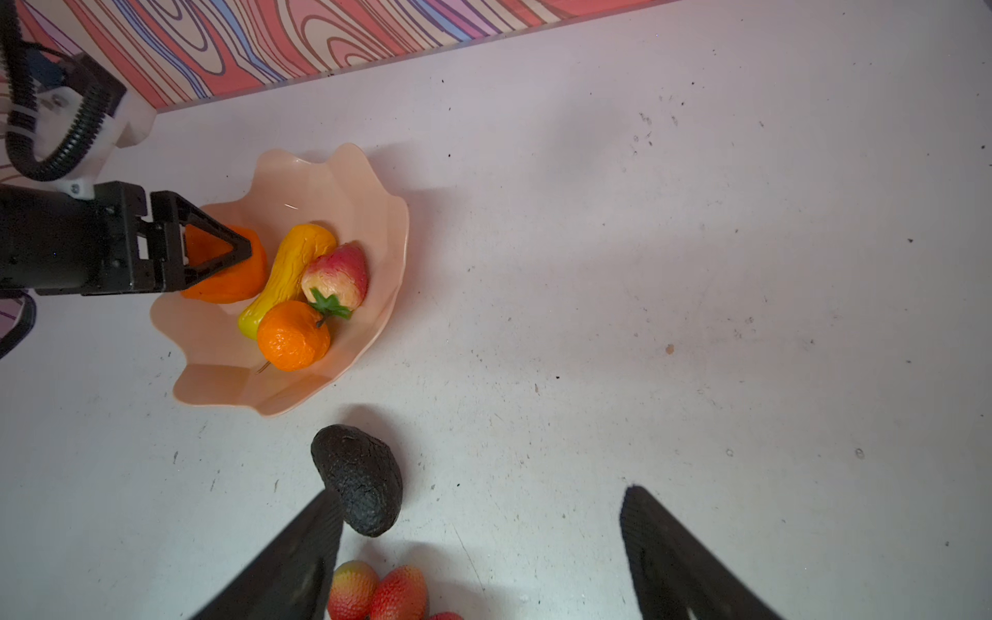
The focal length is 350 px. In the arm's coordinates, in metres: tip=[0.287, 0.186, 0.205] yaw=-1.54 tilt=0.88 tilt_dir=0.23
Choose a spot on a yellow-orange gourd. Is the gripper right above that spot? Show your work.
Yellow-orange gourd: pixel (308, 242)
Where the gripper would land: (534, 474)
Error right in the picture: about -0.203 m
Error up in the picture: about 0.197 m
Picture right, in the arm's axes = (cos(yaw), sin(yaw)) = (cos(-1.54), sin(-1.54)) = (0.031, -1.000)
Picture up, in the arm's axes = (-sin(yaw), cos(yaw)) = (1.000, 0.031)
Move = error right * picture right + error up * picture up = -0.203 * (0.031, -1.000) + 0.197 * (1.000, 0.031) = (0.191, 0.209) m
Goal = tip + move = (0.287, 0.186) + (0.191, 0.209) = (0.478, 0.395) m
Length of the move = sqrt(0.191^2 + 0.209^2) = 0.283 m
Lined up (within 0.02 m)? 0.283 >= 0.02, so no
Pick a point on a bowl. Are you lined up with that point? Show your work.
Bowl: pixel (332, 195)
Where the gripper would land: (534, 474)
Error right in the picture: about -0.193 m
Error up in the picture: about 0.255 m
Picture right, in the arm's axes = (cos(yaw), sin(yaw)) = (cos(-1.54), sin(-1.54)) = (0.031, -1.000)
Picture up, in the arm's axes = (-sin(yaw), cos(yaw)) = (1.000, 0.031)
Move = error right * picture right + error up * picture up = -0.193 * (0.031, -1.000) + 0.255 * (1.000, 0.031) = (0.249, 0.201) m
Goal = tip + move = (0.287, 0.186) + (0.249, 0.201) = (0.536, 0.387) m
Length of the move = sqrt(0.249^2 + 0.201^2) = 0.320 m
Lined up (within 0.02 m)? 0.320 >= 0.02, so no
